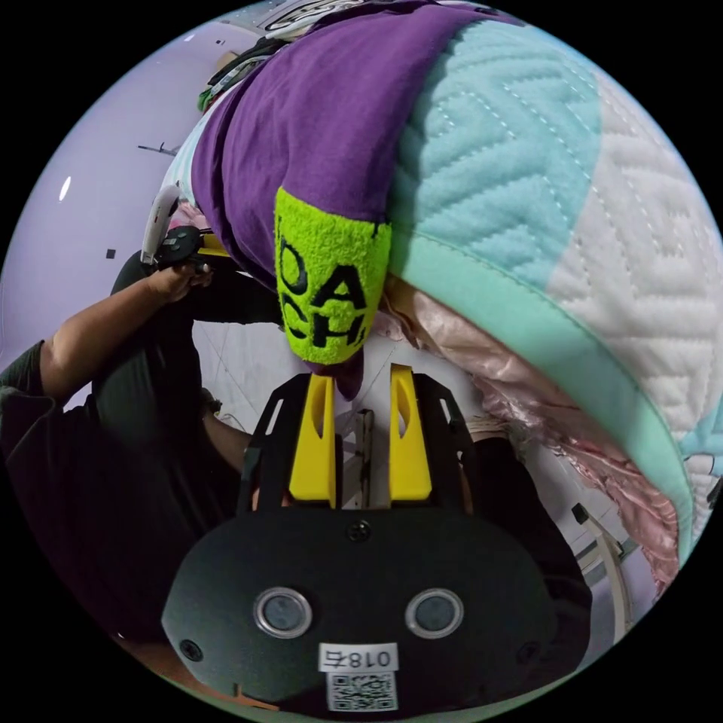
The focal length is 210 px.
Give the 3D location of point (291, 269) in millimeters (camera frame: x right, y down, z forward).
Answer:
(-26, -37, 70)

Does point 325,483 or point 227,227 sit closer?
point 325,483

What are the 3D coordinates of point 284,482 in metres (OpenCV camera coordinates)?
(-0.026, 0.037, 0.061)

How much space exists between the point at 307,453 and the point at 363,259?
6.8 cm

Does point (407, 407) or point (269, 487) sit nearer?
point (269, 487)

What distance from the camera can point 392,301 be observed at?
4.26 inches

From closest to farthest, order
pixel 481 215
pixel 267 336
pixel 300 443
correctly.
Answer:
pixel 481 215 < pixel 300 443 < pixel 267 336

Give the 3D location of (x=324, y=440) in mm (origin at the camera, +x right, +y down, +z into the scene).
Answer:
(-15, 26, 75)

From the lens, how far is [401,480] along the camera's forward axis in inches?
2.50

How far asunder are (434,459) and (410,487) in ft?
0.05

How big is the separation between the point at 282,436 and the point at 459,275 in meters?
0.08

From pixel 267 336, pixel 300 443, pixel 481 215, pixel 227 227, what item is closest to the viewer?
pixel 481 215

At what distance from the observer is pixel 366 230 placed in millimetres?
55

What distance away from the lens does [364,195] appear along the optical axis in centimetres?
4.8

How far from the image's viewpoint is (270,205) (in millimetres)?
81

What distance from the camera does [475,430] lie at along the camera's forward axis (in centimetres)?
41.2

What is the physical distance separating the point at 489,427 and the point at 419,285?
438mm

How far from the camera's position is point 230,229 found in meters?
0.14

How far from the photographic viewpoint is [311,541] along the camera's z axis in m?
0.04

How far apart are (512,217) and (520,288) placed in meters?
0.02

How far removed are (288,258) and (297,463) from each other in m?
0.07

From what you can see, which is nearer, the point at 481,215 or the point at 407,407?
the point at 481,215

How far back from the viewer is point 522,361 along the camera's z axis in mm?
67
